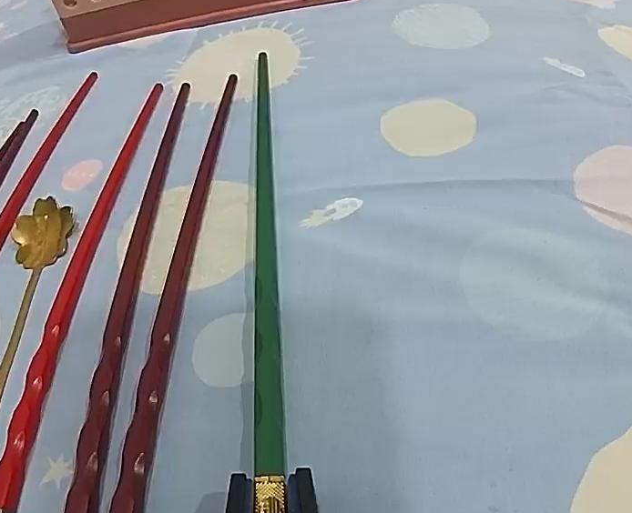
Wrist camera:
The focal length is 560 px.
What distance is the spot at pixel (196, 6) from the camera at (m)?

It's about 0.292 metres away.

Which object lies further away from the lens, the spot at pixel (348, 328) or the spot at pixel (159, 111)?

The spot at pixel (159, 111).

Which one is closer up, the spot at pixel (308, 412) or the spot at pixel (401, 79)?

That would be the spot at pixel (308, 412).

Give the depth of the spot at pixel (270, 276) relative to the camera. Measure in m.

Its depth is about 0.163 metres.

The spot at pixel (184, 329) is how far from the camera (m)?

0.158 metres, roughly.

